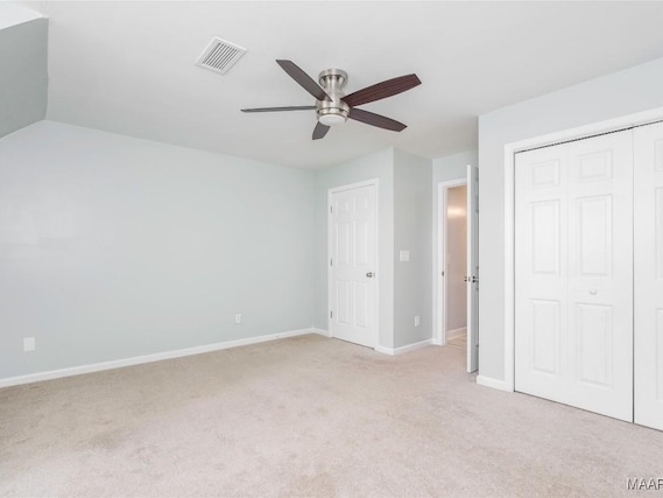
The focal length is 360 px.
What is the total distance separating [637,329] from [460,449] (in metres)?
1.55

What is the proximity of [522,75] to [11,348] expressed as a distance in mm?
4903

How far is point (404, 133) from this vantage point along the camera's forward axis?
3.81 metres

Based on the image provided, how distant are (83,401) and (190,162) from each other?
107 inches

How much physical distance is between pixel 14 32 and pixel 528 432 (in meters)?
3.89

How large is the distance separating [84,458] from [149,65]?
253 cm

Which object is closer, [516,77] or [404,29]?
[404,29]

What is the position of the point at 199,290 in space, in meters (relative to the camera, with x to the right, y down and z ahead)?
(-1.63, 0.52, 4.39)

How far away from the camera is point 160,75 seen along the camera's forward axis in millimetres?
2556

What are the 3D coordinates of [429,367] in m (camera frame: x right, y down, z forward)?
(1.04, 1.26, 3.78)

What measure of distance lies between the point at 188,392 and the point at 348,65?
2.93 m

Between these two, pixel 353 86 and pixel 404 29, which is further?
pixel 353 86

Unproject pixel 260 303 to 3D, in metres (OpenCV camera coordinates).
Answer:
(-0.98, 0.76, 4.91)

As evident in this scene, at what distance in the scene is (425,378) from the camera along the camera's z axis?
11.3 feet

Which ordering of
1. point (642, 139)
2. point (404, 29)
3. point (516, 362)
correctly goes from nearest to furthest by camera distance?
point (404, 29)
point (642, 139)
point (516, 362)

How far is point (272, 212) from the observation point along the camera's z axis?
5040mm

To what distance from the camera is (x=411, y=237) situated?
15.1ft

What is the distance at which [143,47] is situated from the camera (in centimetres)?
221

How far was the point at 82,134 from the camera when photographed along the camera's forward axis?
3.61 m

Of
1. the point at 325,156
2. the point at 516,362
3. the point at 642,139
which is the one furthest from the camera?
the point at 325,156

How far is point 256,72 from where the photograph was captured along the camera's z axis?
2.51 m

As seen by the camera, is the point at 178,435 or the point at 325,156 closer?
the point at 178,435

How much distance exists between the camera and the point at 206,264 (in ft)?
14.6
